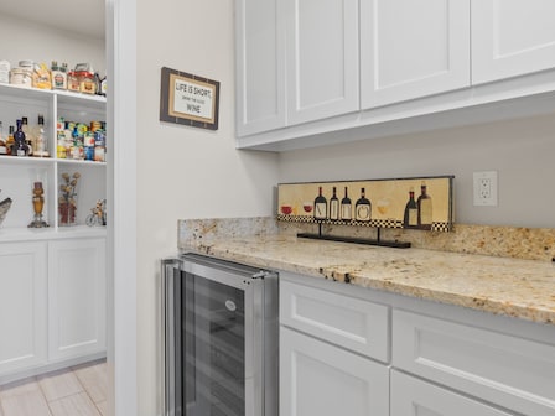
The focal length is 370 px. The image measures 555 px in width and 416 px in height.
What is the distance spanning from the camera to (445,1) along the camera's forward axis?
1.16 metres

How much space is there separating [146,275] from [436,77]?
1344 mm

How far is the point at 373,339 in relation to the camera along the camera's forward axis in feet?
3.17

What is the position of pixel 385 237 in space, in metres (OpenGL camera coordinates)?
(0.47, -0.13, -1.67)

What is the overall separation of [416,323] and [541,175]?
766 millimetres

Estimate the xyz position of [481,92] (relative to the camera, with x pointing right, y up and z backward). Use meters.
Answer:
(0.58, 0.33, -1.12)

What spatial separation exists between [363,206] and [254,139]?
61cm

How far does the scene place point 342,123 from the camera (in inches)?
57.8

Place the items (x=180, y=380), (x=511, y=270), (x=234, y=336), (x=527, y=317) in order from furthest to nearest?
(x=180, y=380) > (x=234, y=336) > (x=511, y=270) > (x=527, y=317)

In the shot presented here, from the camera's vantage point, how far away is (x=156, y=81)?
1.64m

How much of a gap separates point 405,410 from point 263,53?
151 centimetres

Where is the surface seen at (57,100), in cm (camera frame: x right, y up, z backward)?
(-154, 75, -254)

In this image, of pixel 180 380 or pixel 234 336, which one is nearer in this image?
pixel 234 336

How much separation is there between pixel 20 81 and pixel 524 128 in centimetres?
277

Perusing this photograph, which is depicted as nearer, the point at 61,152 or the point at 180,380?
the point at 180,380

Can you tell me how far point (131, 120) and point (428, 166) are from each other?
1237 millimetres

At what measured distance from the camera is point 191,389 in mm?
1556

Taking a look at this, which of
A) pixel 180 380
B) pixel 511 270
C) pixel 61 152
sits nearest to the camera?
pixel 511 270

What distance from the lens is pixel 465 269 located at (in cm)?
109

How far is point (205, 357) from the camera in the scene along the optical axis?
1489 mm

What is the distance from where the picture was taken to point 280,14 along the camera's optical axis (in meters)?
1.64

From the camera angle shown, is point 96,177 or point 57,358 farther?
point 96,177

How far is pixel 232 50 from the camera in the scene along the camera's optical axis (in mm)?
1910
